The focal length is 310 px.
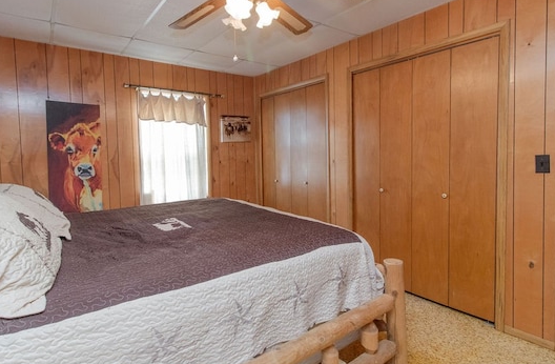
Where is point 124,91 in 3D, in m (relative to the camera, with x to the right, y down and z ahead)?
(-1.71, -1.01, 3.41)

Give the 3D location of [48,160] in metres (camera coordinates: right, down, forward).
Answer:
(-2.26, -0.21, 2.98)

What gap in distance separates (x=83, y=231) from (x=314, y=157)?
252 centimetres

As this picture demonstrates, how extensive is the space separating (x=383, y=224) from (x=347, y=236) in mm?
1400

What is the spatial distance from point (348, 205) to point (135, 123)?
8.35 ft

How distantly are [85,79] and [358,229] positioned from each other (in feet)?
10.6

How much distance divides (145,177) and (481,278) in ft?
11.0

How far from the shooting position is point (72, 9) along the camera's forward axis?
2.30 metres

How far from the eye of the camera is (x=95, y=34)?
9.04ft

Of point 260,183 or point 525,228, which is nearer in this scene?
point 525,228

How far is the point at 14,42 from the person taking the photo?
9.19 ft

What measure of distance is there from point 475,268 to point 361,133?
152 cm

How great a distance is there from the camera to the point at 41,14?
235 centimetres

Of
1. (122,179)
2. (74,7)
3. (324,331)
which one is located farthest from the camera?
(122,179)

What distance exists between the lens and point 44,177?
2.96 m

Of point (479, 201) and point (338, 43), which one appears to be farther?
point (338, 43)

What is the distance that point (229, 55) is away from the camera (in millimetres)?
3480

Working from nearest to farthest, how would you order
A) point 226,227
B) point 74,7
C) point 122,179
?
point 226,227, point 74,7, point 122,179

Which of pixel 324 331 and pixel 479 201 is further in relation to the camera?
pixel 479 201

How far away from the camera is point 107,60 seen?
3.30 metres

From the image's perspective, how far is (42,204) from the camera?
1.90m

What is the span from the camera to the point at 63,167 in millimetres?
3049

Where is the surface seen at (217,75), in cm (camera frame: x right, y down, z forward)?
(-80, -140, 411)
